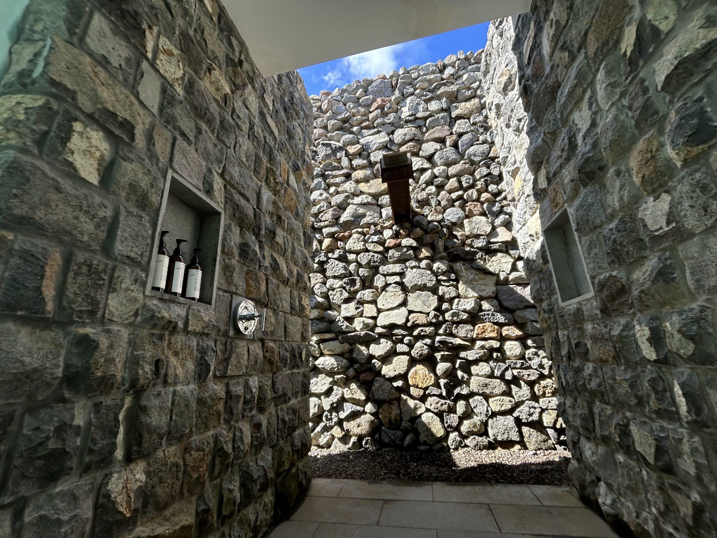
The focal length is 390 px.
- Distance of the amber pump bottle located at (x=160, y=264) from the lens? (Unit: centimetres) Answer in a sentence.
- The range from the camera to the amber pump bottle located at (x=160, y=264) is 127.1 cm.
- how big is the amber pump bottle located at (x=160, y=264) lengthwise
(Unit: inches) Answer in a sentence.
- The estimated length of the amber pump bottle located at (x=160, y=264) is 7.8 in.
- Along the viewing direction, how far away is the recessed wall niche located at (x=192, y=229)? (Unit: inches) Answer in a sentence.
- The recessed wall niche located at (x=192, y=229) appears at a camera distance of 60.5 in.
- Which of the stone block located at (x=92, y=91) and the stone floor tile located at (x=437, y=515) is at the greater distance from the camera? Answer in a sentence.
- Seen from the camera, of the stone block located at (x=92, y=91) and the stone floor tile located at (x=437, y=515) the further one is the stone floor tile.
